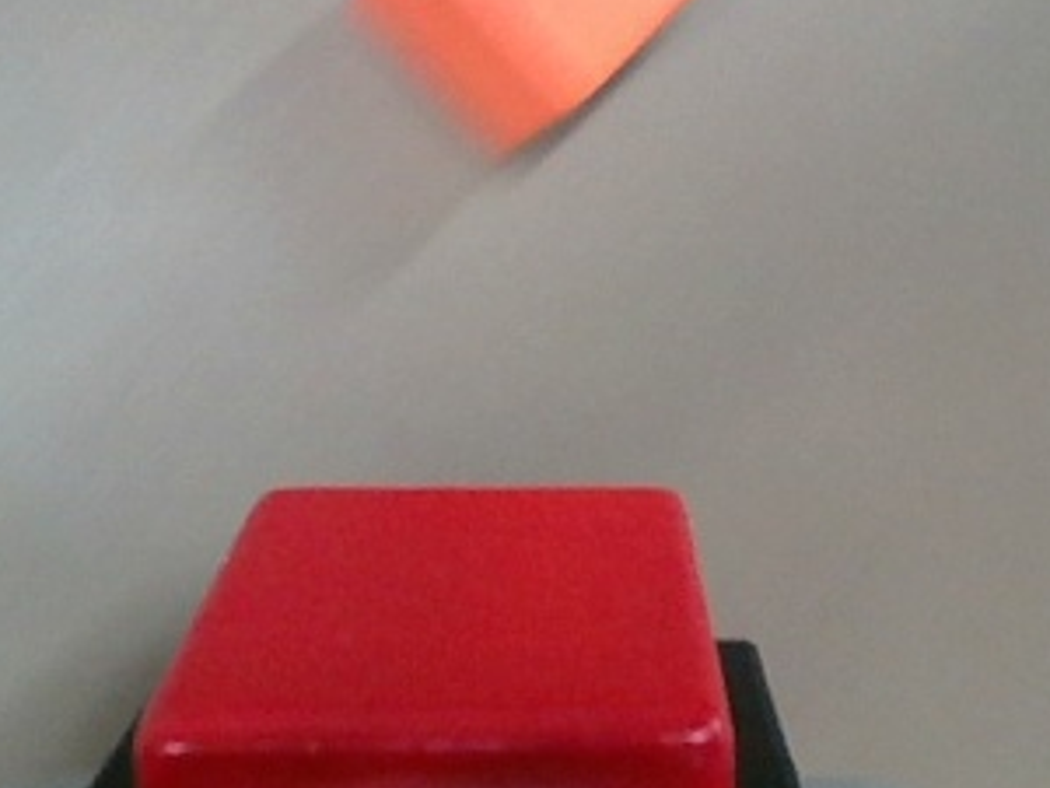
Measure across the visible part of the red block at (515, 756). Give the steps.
Actual span ≈ 4.8 cm
Opposite edges: (134, 756), (736, 756)
Apparent span = 736 - 134 = 602 px
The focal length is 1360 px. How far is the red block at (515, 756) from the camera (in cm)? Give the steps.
Depth = focal length * actual span / apparent span = 1360 * 4.8 / 602 = 10.8 cm
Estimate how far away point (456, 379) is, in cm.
28.8
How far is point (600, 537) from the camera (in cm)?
13.7
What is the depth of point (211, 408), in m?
0.268
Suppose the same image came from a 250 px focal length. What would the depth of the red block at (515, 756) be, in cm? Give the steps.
Depth = focal length * actual span / apparent span = 250 * 4.8 / 602 = 2.0 cm
